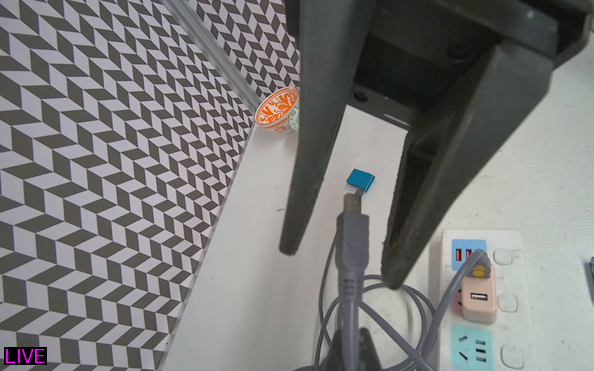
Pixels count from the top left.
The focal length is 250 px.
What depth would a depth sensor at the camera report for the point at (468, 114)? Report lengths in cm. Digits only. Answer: 6.2
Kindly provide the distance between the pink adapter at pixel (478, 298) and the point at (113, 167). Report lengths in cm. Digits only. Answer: 51.2
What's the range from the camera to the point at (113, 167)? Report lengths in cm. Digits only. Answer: 44.4
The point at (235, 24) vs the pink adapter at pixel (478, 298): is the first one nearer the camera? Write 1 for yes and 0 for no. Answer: 0
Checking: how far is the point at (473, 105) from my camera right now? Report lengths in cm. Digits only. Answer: 6.1
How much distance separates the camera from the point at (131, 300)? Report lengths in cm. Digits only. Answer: 42.7
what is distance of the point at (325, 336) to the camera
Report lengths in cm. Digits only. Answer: 29.5
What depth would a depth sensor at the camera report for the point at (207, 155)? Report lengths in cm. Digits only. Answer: 58.9
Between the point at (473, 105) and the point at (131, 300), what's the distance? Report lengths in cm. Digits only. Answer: 50.6
